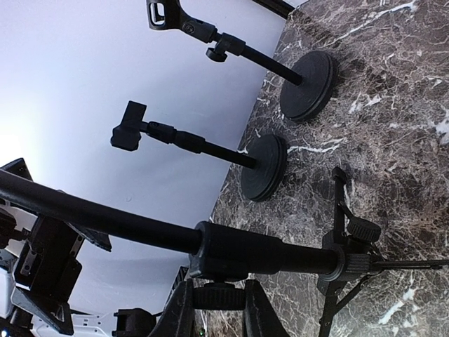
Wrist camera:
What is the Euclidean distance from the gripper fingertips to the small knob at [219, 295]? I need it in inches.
0.5in
